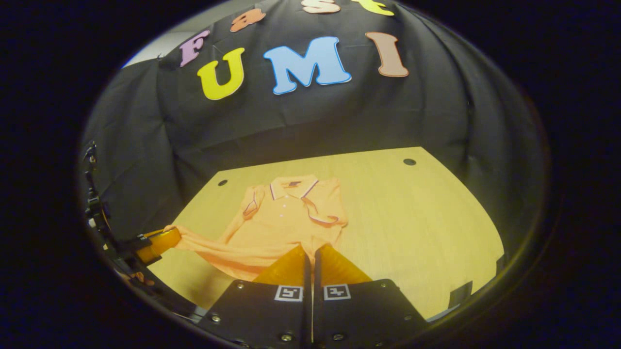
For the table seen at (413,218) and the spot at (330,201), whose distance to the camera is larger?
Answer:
The spot at (330,201)
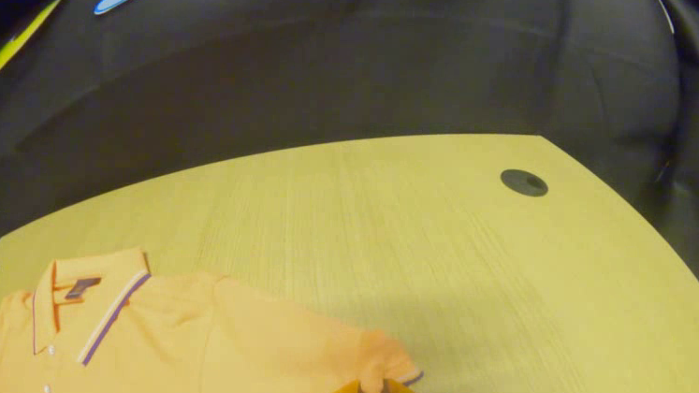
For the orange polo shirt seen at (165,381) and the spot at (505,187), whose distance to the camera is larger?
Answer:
The spot at (505,187)
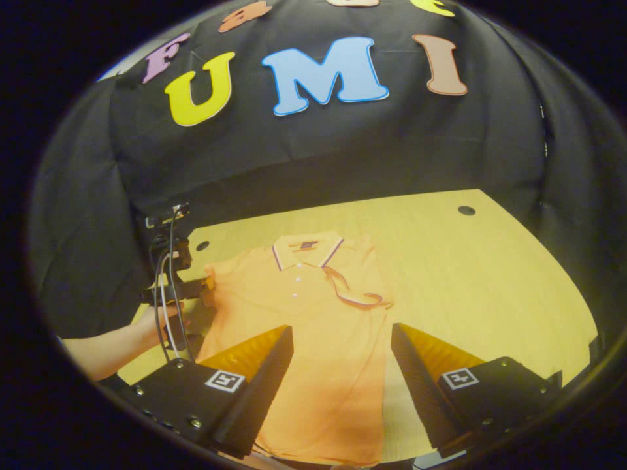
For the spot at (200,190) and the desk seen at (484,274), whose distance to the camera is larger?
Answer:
The spot at (200,190)
